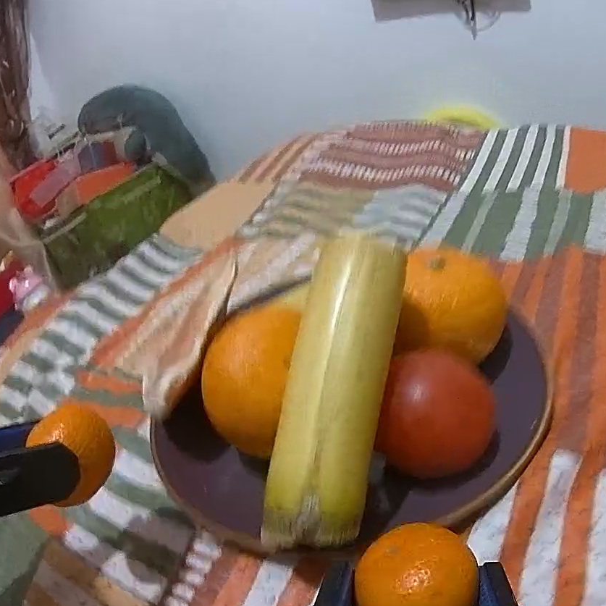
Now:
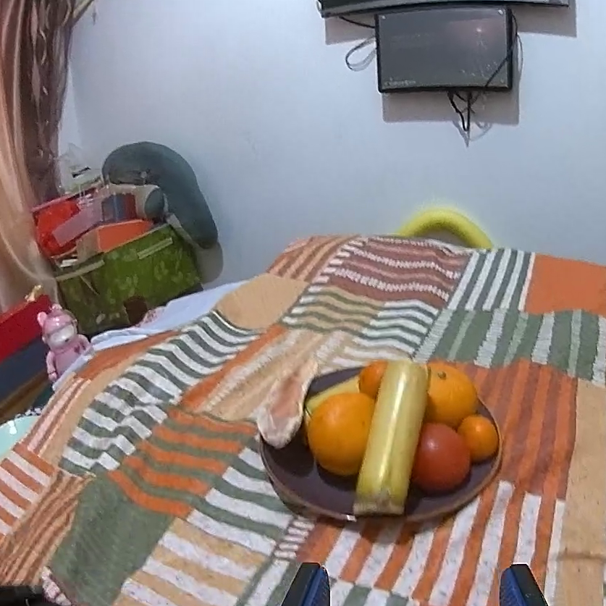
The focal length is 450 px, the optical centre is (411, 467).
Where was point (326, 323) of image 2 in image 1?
[293, 226]
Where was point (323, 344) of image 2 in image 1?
[284, 251]
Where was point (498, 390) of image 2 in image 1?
[539, 290]
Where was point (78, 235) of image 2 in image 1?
[57, 193]
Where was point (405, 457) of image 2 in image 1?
[350, 424]
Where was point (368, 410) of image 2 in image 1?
[292, 336]
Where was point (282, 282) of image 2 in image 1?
[245, 188]
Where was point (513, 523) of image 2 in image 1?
[578, 538]
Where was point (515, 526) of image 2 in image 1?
[581, 544]
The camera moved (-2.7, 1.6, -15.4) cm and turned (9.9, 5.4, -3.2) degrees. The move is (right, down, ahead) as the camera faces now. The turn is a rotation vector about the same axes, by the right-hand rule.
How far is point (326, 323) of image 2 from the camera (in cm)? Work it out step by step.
In image 1: (293, 226)
Lens distortion: too large to triangulate
Depth by eye ≈ 54.0 cm
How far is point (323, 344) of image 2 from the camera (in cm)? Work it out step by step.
In image 1: (284, 251)
Lens distortion: too large to triangulate
Depth by eye ≈ 49.5 cm
